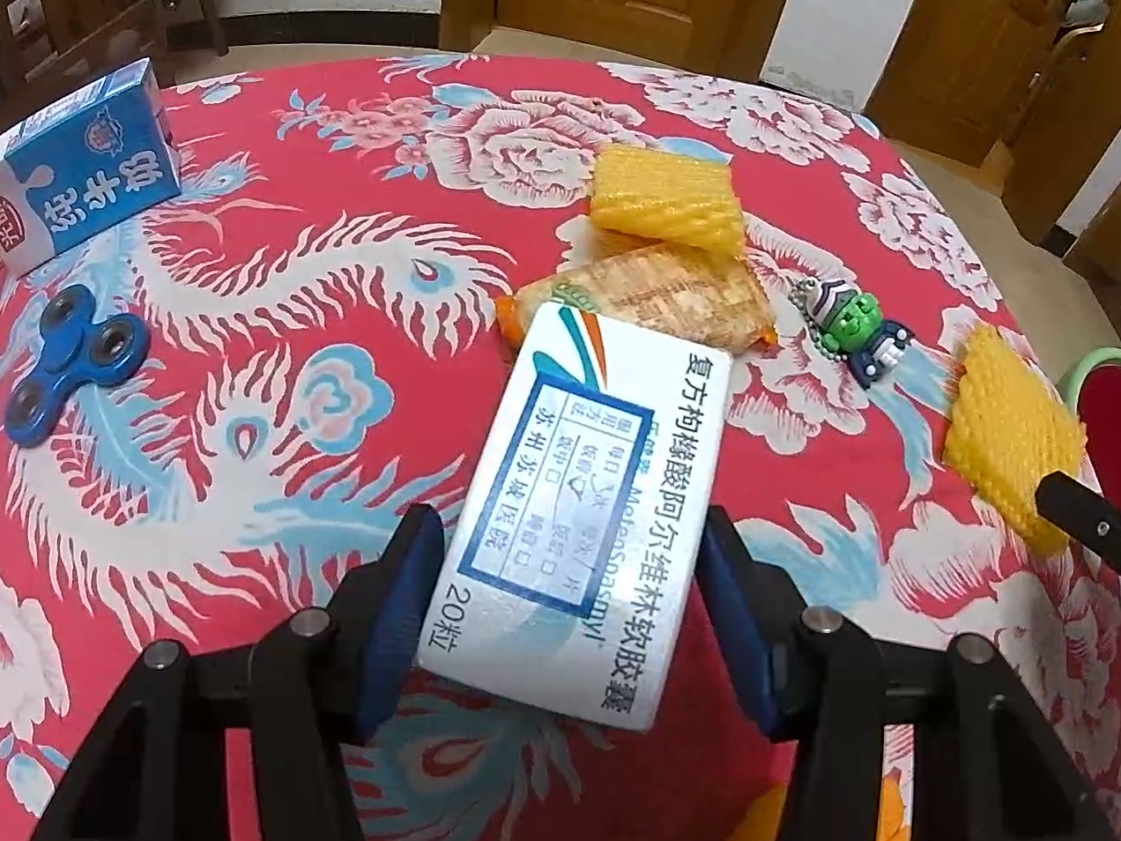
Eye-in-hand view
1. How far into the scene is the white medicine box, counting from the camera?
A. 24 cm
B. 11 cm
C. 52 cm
B
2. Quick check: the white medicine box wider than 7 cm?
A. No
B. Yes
A
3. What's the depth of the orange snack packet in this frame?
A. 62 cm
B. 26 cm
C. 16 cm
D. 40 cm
C
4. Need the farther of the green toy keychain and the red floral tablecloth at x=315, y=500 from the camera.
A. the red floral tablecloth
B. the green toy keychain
B
